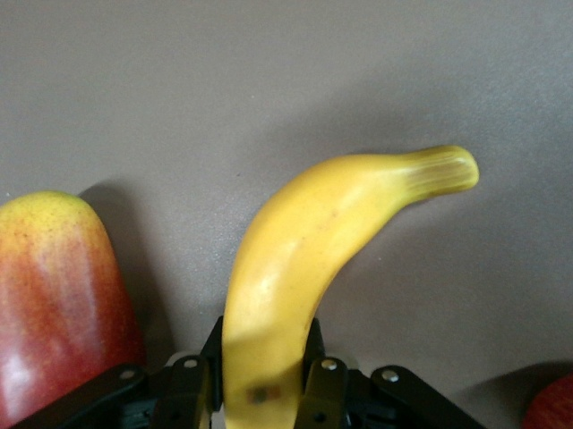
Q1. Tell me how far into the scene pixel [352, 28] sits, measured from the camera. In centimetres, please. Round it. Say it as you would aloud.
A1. Fourteen centimetres

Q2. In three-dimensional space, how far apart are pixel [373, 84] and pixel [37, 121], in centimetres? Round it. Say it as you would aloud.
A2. Sixteen centimetres

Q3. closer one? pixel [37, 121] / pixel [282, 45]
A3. Pixel [282, 45]

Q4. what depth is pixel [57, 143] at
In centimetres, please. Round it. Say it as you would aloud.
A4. Seventeen centimetres

